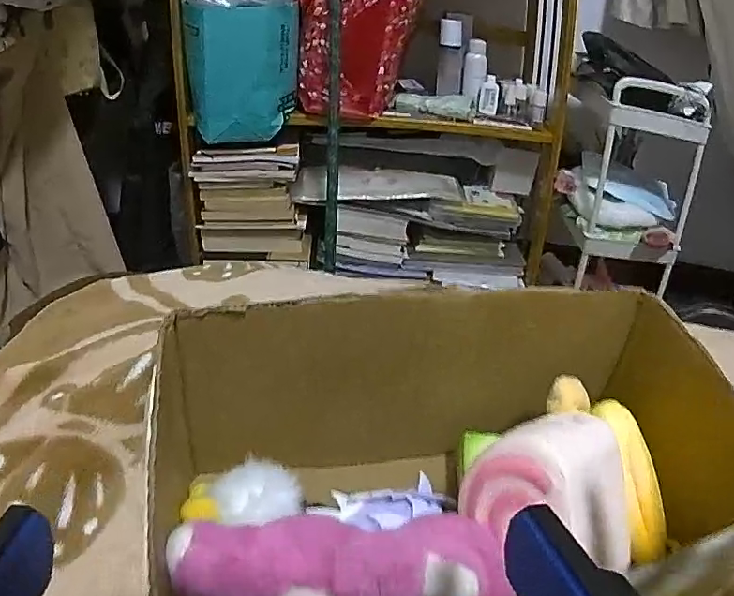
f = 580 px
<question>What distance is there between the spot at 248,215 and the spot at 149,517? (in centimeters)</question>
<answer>about 94.7 cm</answer>
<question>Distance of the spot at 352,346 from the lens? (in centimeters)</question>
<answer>about 25.8 cm</answer>
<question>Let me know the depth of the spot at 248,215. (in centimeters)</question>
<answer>about 105.4 cm</answer>
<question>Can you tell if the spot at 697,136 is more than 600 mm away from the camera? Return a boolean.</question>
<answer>true</answer>
